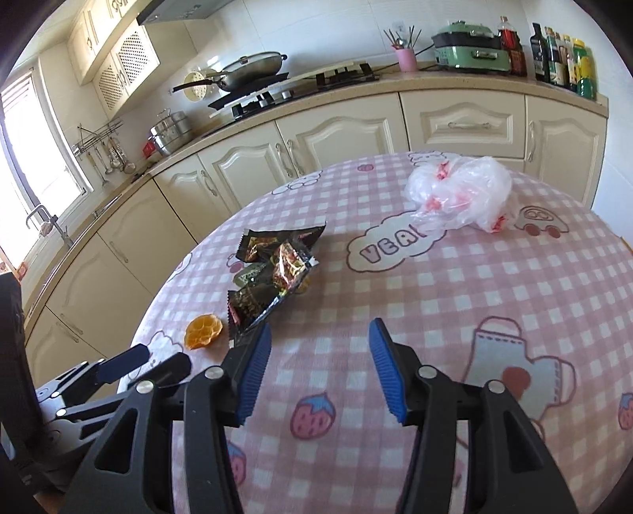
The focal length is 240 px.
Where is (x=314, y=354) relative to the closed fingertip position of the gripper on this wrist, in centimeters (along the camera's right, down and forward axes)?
(-0.4, 2.5, 2.8)

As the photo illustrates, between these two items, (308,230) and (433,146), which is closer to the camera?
(308,230)

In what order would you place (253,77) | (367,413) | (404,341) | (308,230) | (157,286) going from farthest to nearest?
(157,286)
(253,77)
(308,230)
(404,341)
(367,413)

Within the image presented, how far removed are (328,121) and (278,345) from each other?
714 mm

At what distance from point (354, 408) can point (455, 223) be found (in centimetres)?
16.0

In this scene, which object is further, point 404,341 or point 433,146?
point 433,146

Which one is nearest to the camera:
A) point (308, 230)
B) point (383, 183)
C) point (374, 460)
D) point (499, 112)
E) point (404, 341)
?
point (374, 460)

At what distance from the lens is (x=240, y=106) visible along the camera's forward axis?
894 mm

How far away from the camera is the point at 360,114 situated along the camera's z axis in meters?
0.627

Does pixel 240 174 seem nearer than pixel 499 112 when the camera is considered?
No

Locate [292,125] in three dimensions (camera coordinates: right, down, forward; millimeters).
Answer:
(-89, -458, 706)

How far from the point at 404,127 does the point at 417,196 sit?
0.564 m

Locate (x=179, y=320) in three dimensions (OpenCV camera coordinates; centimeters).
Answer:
(-14.9, 5.9, 22.5)

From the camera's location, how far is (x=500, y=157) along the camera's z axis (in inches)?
22.19

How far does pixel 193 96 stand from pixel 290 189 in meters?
1.494

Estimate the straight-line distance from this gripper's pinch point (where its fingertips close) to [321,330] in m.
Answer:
0.042

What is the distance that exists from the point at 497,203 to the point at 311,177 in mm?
266

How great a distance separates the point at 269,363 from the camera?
0.162 metres

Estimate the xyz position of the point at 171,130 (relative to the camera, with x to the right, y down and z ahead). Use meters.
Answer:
(-0.923, -0.838, 1.146)

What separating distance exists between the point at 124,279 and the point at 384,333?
1.268 m

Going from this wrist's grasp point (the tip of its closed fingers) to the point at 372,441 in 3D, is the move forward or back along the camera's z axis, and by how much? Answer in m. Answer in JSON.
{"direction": "back", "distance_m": 0.024}

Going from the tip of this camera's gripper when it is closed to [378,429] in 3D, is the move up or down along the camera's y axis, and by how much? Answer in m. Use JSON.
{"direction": "down", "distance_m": 0.055}

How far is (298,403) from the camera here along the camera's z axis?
135mm

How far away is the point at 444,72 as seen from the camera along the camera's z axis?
1.835 ft

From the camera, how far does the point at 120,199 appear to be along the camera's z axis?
2.852 ft

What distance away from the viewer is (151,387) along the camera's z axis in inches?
2.44

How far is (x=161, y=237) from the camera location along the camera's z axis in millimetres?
1124
